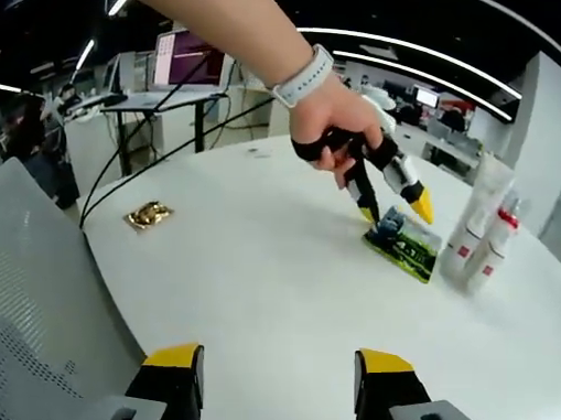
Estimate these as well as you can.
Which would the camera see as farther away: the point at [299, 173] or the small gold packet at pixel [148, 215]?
the point at [299, 173]
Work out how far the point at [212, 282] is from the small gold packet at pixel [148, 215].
approx. 158 millimetres
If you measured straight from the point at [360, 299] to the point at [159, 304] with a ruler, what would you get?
approx. 206 millimetres
